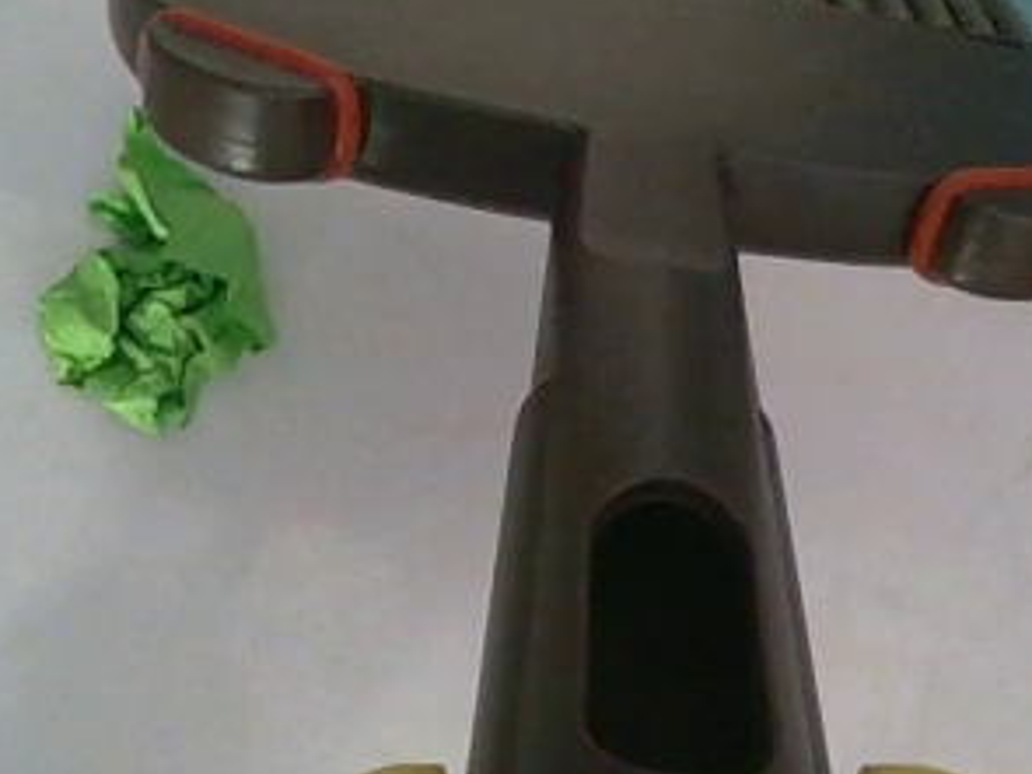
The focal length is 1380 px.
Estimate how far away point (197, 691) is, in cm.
32.9
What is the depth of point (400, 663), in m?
0.348
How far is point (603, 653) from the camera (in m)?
0.097
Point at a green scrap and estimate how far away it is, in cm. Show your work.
Pixel: (162, 309)
Edge pixels: (100, 250), (273, 335)
Apparent span = √((273 - 100)² + (335 - 250)²) = 193 px
Actual span ≈ 4.5 cm
Distance from the camera = focal length · actual span / apparent span = 1380 · 4.5 / 193 = 32.2 cm
